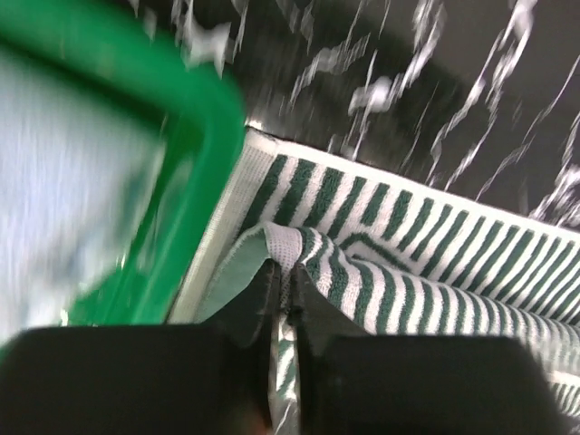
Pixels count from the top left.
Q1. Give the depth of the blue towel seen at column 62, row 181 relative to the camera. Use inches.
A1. 3.9 inches

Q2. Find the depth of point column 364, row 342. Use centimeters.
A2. 3.3 centimeters

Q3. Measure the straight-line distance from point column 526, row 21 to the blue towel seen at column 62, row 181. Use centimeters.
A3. 21.8 centimeters

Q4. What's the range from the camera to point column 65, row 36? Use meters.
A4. 0.084 meters

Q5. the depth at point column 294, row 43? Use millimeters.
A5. 153 millimeters

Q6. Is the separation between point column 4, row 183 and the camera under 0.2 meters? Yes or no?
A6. yes

